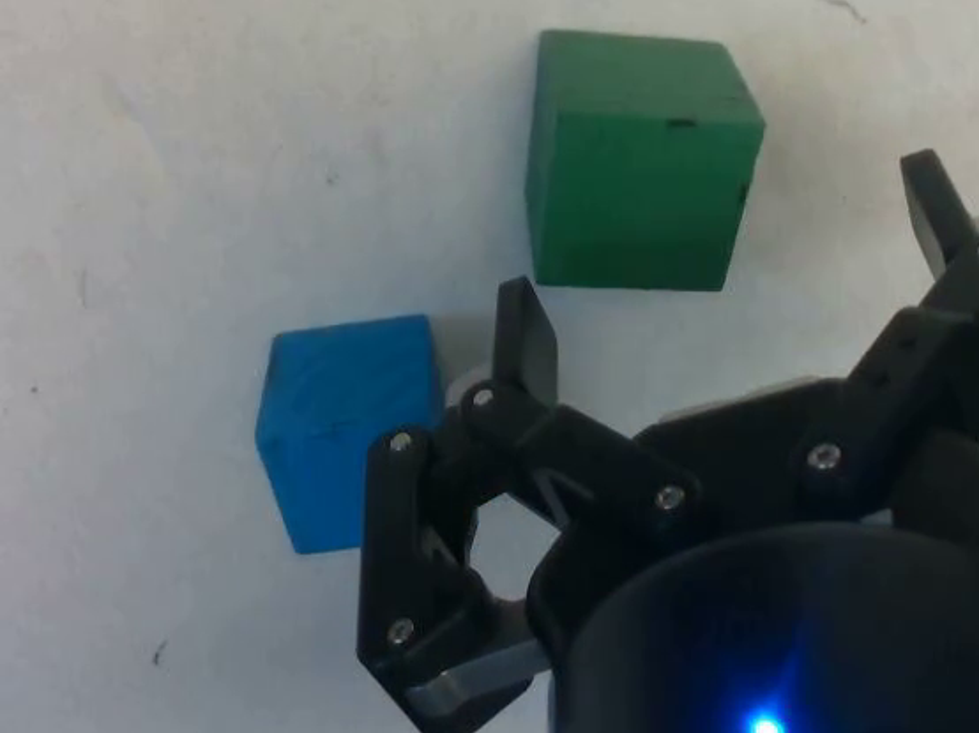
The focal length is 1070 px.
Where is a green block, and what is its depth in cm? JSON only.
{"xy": [649, 126], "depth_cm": 24.8}
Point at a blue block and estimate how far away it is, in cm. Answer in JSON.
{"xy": [343, 384], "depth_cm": 31.3}
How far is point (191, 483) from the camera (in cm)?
37.2
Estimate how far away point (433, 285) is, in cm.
33.0
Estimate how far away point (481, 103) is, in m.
0.29
